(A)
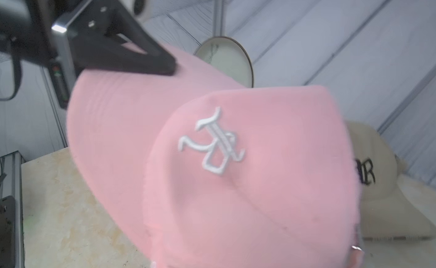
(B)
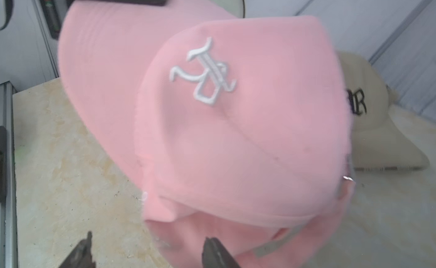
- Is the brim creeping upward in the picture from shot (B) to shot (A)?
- No
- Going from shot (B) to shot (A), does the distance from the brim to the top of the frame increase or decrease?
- Increase
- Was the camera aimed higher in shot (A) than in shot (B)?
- Yes
